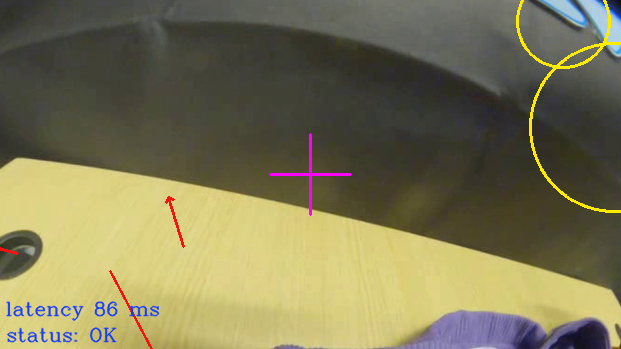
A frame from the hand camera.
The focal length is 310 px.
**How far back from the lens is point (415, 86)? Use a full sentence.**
Point (415, 86) sits 256 mm from the camera.

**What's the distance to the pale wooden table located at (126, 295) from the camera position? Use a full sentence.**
The camera sees the pale wooden table located at (126, 295) at a depth of 161 mm.

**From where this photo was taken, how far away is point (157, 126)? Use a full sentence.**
The distance from the camera to point (157, 126) is 281 mm.

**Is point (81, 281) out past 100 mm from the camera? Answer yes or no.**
Yes

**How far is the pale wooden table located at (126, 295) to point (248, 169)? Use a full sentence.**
The segment joining the pale wooden table located at (126, 295) and point (248, 169) has a length of 179 mm.

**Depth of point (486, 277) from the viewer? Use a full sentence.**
Along the camera's viewing axis, point (486, 277) is 290 mm out.

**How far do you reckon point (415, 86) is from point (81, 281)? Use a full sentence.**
Point (415, 86) and point (81, 281) sit about 331 mm from each other.

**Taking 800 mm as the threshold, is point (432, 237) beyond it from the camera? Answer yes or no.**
No

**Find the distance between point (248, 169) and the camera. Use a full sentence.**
From where the picture was taken, point (248, 169) is about 298 mm away.

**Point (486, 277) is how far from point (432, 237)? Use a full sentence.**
The Euclidean distance from point (432, 237) to point (486, 277) measures 87 mm.

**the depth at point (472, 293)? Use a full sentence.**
The depth of point (472, 293) is 259 mm.

